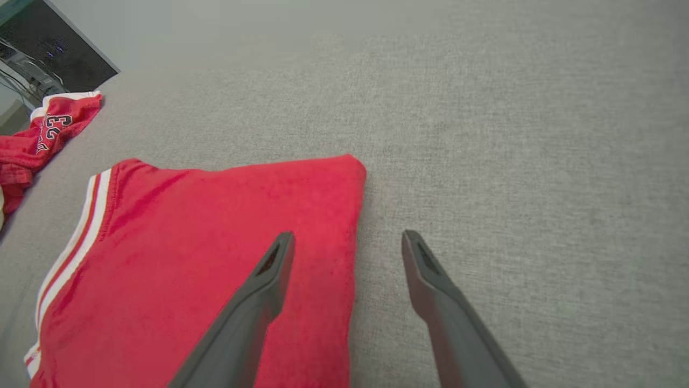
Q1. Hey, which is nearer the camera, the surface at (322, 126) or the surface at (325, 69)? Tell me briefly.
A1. The nearer one is the surface at (322, 126).

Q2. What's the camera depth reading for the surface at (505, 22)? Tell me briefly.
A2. It's about 8.6 in away.

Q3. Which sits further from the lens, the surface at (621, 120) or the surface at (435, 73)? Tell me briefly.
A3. The surface at (435, 73) is the farther one.

